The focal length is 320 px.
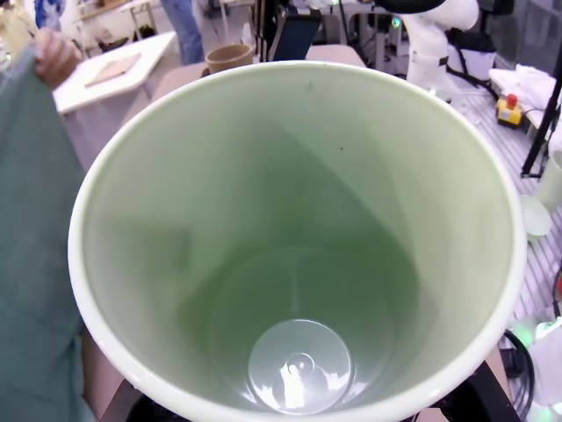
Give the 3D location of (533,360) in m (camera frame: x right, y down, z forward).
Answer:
(0.433, 0.229, 0.401)

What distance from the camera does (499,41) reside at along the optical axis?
9.144 feet

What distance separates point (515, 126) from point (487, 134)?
0.508ft

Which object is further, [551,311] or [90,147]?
[90,147]

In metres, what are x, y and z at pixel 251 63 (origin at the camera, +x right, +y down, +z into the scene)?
(-0.064, -0.304, 0.528)

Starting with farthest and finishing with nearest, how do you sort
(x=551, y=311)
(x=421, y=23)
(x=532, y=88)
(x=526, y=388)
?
(x=532, y=88)
(x=421, y=23)
(x=551, y=311)
(x=526, y=388)

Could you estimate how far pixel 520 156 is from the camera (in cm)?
74.5

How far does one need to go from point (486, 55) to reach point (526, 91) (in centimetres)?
155.6

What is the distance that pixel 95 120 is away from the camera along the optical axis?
8.623ft

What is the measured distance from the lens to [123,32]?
3549mm

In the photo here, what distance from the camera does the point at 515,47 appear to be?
8.639ft

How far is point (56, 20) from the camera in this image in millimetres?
2799

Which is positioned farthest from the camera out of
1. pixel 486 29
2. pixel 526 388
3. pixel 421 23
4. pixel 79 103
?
pixel 486 29

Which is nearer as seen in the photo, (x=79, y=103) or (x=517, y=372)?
(x=517, y=372)

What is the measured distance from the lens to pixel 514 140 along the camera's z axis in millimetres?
790

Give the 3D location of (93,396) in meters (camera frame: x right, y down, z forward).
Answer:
(-0.255, 0.222, 0.324)

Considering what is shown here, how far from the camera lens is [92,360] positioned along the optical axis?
35.6cm

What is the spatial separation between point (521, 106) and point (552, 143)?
1.267 feet

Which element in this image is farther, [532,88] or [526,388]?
[532,88]

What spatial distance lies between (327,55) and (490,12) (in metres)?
2.693

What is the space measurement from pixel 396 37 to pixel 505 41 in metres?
1.477

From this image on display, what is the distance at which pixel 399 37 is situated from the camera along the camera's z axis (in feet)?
9.522

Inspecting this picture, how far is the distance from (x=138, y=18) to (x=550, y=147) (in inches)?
183.47
